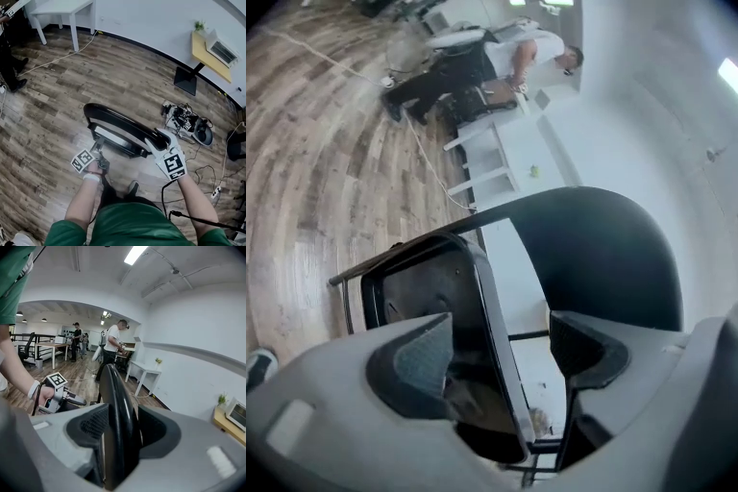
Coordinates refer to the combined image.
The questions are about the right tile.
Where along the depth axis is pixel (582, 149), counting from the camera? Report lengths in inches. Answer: 59.1 in.
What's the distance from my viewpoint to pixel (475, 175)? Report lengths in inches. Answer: 85.8 in.
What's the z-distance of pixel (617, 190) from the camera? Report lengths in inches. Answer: 52.4 in.
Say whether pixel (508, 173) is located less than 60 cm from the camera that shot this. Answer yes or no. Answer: No.
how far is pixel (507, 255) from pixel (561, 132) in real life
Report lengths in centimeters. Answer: 195.8 cm.
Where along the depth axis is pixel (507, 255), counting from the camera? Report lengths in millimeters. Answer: 1889 mm.
